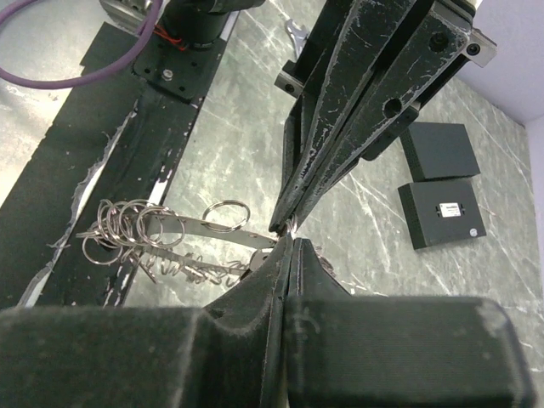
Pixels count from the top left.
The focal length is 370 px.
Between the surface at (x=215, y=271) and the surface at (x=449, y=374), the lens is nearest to the surface at (x=449, y=374).
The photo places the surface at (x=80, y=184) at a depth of 0.366 meters.
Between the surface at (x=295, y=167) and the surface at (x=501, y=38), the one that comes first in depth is the surface at (x=295, y=167).
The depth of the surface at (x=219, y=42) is 0.488 meters.
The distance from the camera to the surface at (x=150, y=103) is 0.422 meters.
